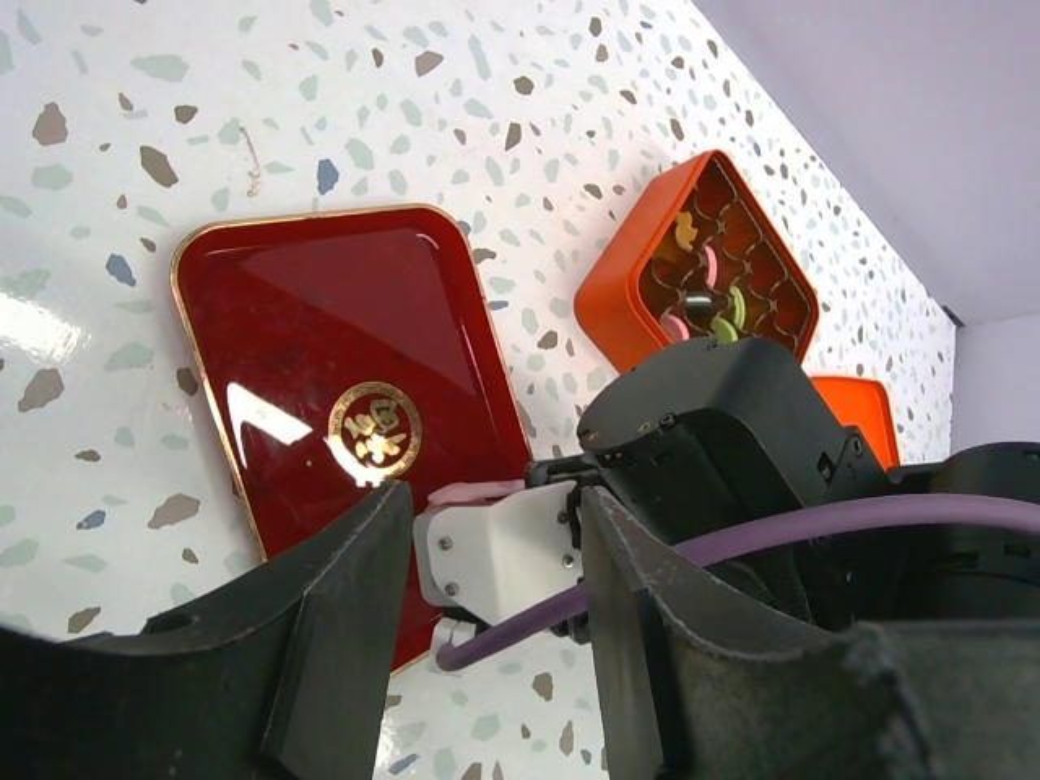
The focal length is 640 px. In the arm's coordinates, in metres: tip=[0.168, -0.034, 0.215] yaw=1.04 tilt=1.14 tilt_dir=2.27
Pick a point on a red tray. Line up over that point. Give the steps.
Red tray: at (342, 333)
Going straight down, the gripper lands at: (263, 505)
Offset right in the picture: about 0.035 m
Offset up in the picture: about 0.093 m
Picture right, in the arm's axes = (cos(yaw), sin(yaw)) = (cos(1.04), sin(1.04)) = (0.506, 0.862)
Picture up, in the arm's axes = (-sin(yaw), cos(yaw)) = (-0.862, 0.506)
Move = offset right * picture right + offset up * picture up = 0.035 * (0.506, 0.862) + 0.093 * (-0.862, 0.506) = (-0.062, 0.077) m
Goal = tip + move = (0.168, -0.034) + (-0.062, 0.077) = (0.106, 0.043) m
Length of the move = sqrt((-0.062)^2 + 0.077^2) = 0.099 m
Lined up before moving (within 0.02 m)? 0.099 >= 0.02, so no
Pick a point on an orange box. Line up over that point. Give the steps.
Orange box: at (623, 299)
Going straight down, the gripper lands at: (263, 505)
Offset right in the picture: about 0.206 m
Offset up in the picture: about 0.137 m
Picture right, in the arm's axes = (cos(yaw), sin(yaw)) = (cos(1.04), sin(1.04)) = (0.506, 0.862)
Picture up, in the arm's axes = (-sin(yaw), cos(yaw)) = (-0.862, 0.506)
Move = offset right * picture right + offset up * picture up = 0.206 * (0.506, 0.862) + 0.137 * (-0.862, 0.506) = (-0.014, 0.247) m
Goal = tip + move = (0.168, -0.034) + (-0.014, 0.247) = (0.154, 0.213) m
Length of the move = sqrt((-0.014)^2 + 0.247^2) = 0.247 m
Lined up before moving (within 0.02 m)? 0.247 >= 0.02, so no
